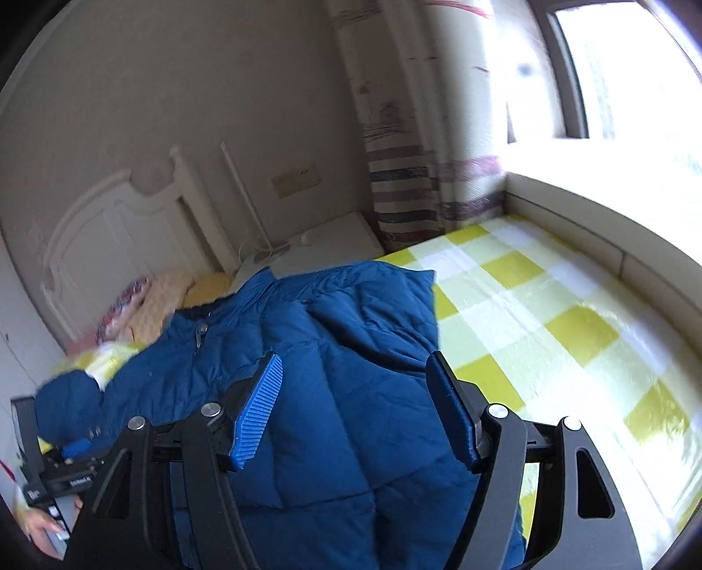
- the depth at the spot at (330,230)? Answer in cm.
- I'd say 95.5cm.
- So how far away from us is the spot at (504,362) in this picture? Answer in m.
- About 0.181m.
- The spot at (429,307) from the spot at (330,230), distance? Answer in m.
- I'd say 0.785m.
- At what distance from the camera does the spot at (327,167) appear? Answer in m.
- About 0.941m.
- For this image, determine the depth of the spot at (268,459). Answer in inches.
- It's roughly 5.1in from the lens.
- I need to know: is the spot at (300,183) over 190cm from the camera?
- No.
